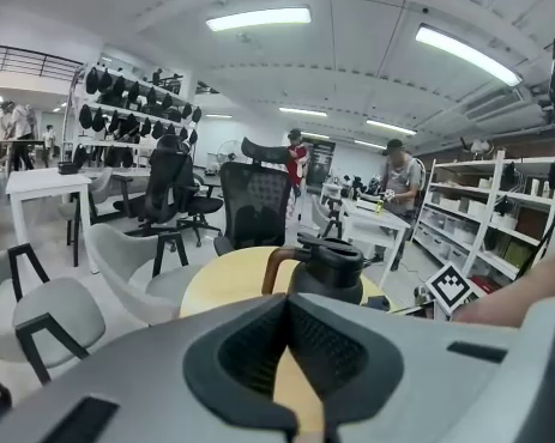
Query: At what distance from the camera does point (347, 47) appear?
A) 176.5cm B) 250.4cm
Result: A
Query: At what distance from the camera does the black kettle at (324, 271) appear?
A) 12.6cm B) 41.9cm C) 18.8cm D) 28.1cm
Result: D
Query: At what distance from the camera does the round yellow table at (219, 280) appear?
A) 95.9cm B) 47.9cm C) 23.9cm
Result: B
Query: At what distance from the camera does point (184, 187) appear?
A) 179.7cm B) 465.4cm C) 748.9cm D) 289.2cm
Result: A
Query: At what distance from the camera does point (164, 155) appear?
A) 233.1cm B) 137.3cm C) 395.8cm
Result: B
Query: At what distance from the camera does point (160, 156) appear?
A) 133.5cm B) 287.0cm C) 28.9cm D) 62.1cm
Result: A
